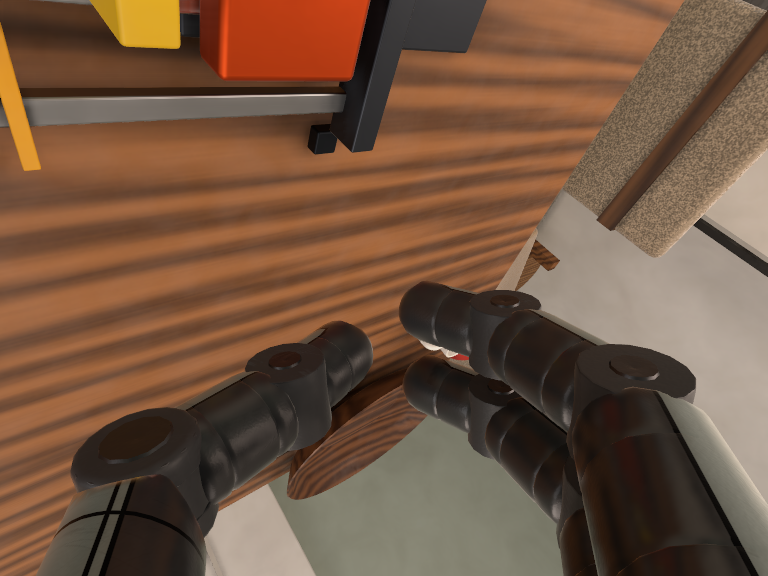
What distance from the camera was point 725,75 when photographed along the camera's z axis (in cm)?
80.4

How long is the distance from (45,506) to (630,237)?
1.108 meters

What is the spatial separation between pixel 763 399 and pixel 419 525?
2.183m

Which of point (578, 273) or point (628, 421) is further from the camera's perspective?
point (578, 273)

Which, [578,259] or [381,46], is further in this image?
[578,259]

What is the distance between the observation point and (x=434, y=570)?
2.940m

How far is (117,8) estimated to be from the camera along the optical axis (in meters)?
0.159

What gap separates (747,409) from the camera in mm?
2437

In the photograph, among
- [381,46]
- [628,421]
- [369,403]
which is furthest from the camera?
[369,403]

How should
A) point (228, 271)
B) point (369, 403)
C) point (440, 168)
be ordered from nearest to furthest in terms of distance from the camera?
point (228, 271)
point (440, 168)
point (369, 403)

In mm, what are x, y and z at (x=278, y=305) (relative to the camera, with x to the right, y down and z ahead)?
(-128, 21, 544)

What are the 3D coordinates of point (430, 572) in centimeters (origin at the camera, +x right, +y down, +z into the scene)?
(30.3, 185.7, 292.5)

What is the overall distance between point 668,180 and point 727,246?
62.71 inches

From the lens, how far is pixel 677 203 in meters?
0.899

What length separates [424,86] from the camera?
43.2 cm

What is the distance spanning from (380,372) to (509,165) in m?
0.491

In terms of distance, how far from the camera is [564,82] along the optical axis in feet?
1.883

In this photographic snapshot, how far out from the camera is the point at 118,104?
9.81 inches

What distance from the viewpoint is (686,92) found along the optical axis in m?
0.857

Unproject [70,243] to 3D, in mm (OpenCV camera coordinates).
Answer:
(-231, -33, 331)

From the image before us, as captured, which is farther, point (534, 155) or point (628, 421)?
point (534, 155)

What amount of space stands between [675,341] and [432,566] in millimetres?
2086

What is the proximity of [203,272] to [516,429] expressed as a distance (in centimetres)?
39.2
